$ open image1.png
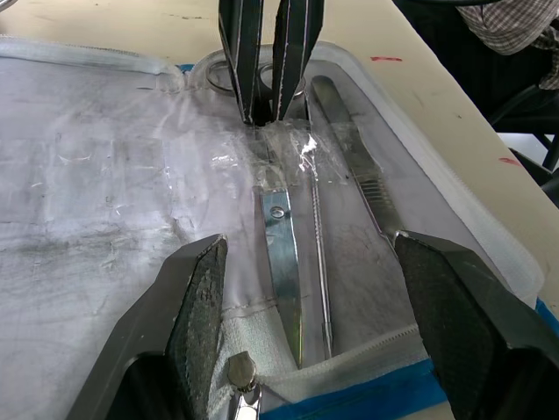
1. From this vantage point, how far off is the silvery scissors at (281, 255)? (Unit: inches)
4.0 in.
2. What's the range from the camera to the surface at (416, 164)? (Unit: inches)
5.4 in.
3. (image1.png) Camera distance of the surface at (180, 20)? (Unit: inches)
8.5 in.
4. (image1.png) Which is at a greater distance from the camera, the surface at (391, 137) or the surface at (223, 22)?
The surface at (391, 137).
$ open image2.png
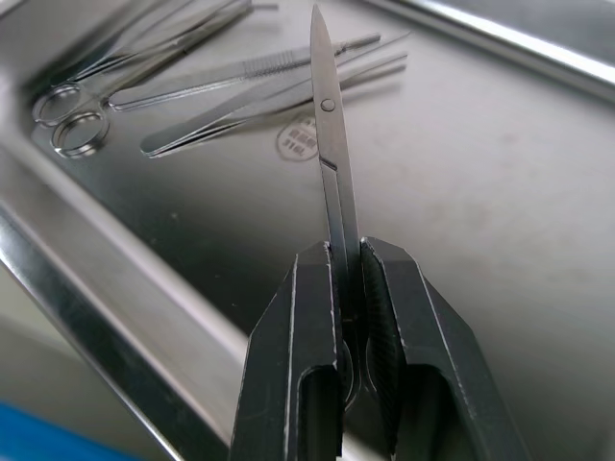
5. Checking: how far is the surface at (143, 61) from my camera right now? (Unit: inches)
6.8 in.
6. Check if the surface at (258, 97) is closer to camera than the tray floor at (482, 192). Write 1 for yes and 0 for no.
0
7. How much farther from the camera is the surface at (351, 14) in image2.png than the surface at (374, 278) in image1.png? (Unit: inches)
3.0 in.
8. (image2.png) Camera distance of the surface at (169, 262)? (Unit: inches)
4.7 in.
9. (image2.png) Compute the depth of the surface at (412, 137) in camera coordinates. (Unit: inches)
5.5 in.
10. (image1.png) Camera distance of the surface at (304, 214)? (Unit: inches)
4.4 in.
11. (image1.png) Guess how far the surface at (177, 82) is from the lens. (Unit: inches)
6.2 in.
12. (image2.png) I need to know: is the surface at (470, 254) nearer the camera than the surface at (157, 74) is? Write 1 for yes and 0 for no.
1
